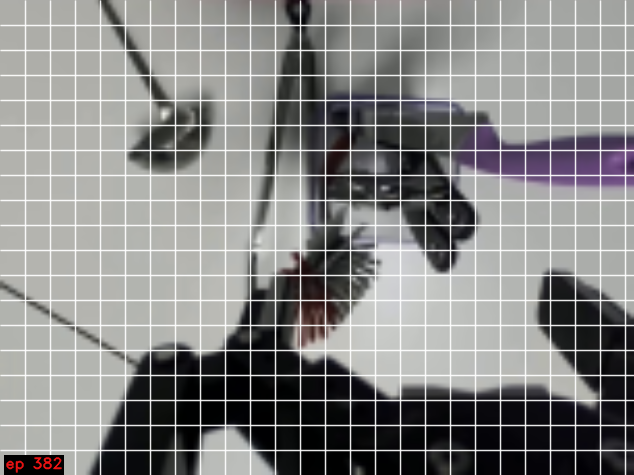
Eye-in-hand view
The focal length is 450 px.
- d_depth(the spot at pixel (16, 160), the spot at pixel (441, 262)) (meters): 0.20
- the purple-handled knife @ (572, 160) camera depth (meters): 0.23
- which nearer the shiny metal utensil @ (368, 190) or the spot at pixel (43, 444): shiny metal utensil @ (368, 190)
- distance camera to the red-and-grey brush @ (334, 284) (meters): 0.29
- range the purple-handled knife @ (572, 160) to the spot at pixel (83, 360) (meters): 0.57
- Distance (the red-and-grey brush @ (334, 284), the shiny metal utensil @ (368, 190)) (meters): 0.07
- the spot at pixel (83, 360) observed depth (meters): 0.56
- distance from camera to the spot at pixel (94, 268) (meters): 0.53
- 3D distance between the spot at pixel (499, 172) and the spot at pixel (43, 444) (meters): 0.65
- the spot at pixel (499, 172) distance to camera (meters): 0.28
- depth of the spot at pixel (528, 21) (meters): 0.45
